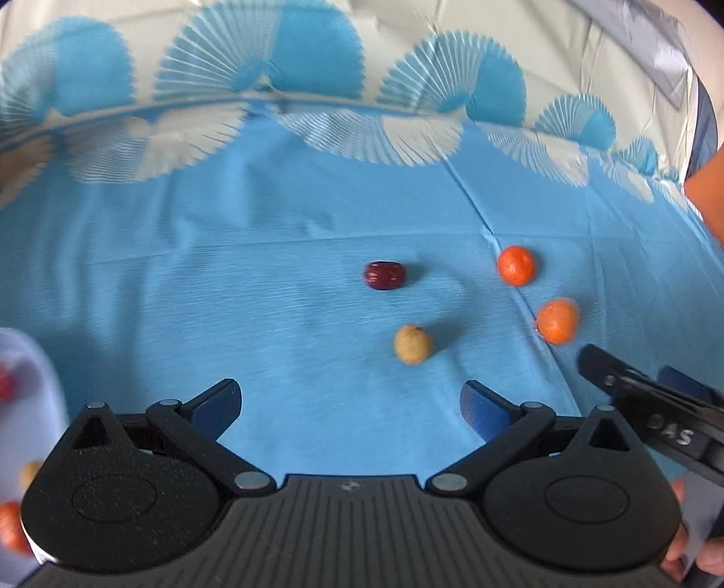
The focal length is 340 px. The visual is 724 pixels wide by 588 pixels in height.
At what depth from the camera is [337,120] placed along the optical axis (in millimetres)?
382

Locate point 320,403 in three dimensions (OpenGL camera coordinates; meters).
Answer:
(-0.020, -0.062, -0.200)

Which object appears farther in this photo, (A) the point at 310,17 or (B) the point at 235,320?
(A) the point at 310,17

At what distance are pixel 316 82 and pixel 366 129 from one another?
97 millimetres

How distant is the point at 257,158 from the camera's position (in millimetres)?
325

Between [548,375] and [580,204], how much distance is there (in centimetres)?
31.8

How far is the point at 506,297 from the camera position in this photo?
10.74 inches

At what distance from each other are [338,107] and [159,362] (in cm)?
37.9

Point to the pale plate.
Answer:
(32, 430)

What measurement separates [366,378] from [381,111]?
0.377m

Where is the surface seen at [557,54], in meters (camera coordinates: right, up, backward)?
(0.355, 0.428, -0.384)

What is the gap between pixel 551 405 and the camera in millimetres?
217

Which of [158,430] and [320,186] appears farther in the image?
[320,186]

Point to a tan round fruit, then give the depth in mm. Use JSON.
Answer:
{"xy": [412, 344], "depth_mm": 215}

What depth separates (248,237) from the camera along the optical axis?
0.869 feet

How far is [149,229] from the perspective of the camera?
255 millimetres

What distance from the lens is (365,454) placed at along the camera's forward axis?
0.186 meters

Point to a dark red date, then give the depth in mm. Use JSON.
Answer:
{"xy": [383, 275], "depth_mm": 247}

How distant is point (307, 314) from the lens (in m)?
0.234

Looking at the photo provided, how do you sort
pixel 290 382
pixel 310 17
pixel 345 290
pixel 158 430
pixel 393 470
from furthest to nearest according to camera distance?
pixel 310 17
pixel 345 290
pixel 290 382
pixel 393 470
pixel 158 430
